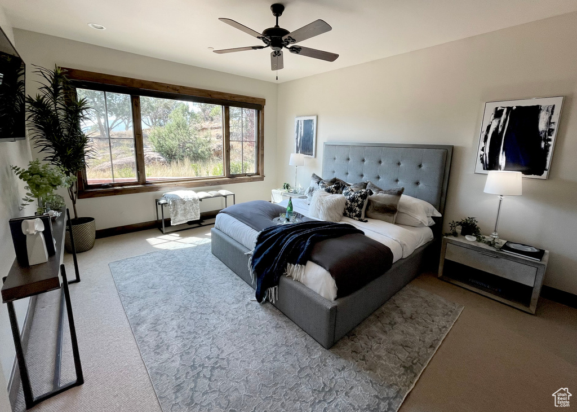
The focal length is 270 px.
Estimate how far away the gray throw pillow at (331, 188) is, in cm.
370.5
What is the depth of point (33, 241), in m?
1.521
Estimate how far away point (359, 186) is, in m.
3.734
